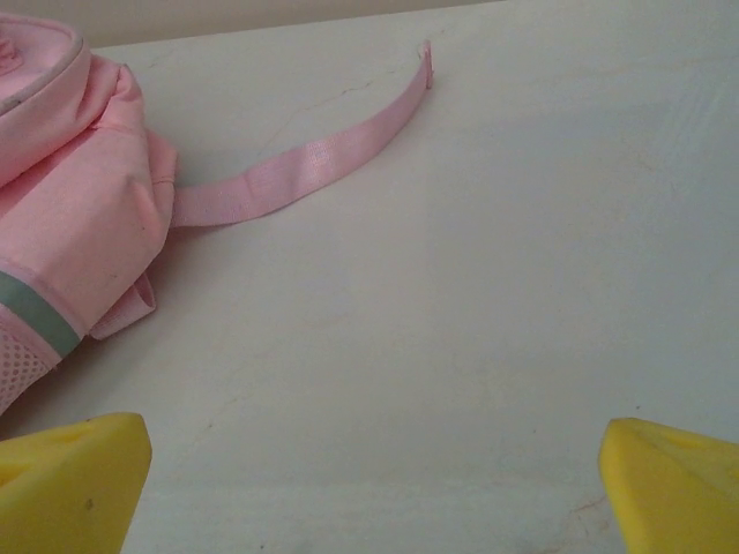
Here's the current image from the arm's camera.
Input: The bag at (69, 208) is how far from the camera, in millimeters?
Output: 171 mm
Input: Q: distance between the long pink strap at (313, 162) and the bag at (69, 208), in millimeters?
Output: 123 mm
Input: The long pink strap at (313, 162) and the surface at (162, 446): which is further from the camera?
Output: the long pink strap at (313, 162)
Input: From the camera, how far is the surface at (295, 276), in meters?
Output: 0.21 m
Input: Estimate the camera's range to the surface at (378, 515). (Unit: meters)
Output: 0.14 m
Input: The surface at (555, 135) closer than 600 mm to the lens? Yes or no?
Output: yes
